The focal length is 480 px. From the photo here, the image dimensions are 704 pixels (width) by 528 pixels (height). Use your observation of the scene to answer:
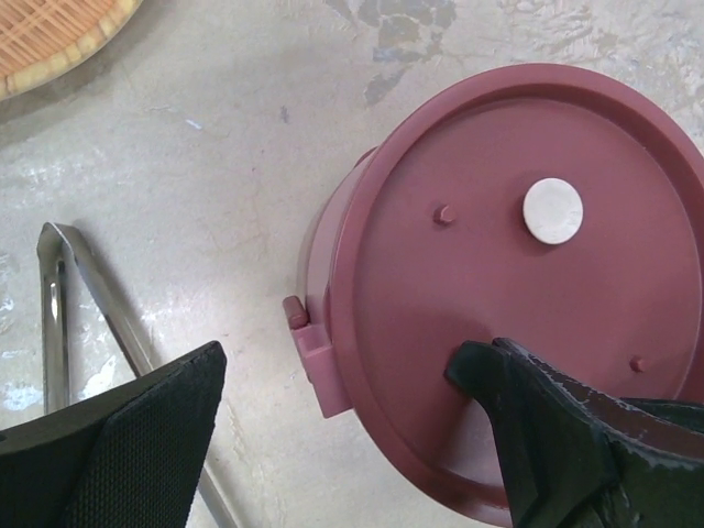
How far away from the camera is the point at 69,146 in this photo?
27.5 cm

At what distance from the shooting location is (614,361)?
6.25 inches

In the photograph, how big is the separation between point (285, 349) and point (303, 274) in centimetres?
4.8

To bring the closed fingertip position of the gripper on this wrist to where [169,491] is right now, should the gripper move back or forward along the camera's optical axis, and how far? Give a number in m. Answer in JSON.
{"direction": "back", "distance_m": 0.042}

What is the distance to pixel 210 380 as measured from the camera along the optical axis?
134 mm

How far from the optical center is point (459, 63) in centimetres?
31.8

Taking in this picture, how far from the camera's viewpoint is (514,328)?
0.503ft

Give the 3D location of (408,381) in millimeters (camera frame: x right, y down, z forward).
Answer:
(18, 36, 146)

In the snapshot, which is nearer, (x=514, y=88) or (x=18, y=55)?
(x=514, y=88)

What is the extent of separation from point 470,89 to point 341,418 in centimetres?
22.8

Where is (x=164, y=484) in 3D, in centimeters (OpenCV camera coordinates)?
(-4.0, 4.7, 10.4)

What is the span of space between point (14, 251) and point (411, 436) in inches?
9.66

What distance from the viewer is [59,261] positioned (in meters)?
0.272

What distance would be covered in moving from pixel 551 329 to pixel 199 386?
111 mm

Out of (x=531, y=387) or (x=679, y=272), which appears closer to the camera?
(x=531, y=387)

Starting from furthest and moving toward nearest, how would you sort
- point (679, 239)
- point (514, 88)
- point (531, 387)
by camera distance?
point (679, 239) → point (514, 88) → point (531, 387)

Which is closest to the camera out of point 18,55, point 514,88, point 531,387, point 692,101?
point 531,387

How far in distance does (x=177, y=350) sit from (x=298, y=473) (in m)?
0.107

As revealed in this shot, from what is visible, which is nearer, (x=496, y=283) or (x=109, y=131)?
(x=496, y=283)

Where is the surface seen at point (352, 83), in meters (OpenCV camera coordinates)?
(0.001, -0.116, 0.304)

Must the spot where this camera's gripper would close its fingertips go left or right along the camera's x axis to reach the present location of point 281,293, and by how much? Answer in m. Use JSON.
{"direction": "left", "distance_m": 0.046}

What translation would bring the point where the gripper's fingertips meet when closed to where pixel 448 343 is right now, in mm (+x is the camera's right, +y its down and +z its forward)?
(28, 0, 0)

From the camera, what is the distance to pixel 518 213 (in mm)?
151

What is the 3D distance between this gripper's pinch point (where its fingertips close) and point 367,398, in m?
0.019

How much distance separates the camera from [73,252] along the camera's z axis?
0.258 m

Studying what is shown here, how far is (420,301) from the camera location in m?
0.146

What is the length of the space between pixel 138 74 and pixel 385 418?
0.249 m
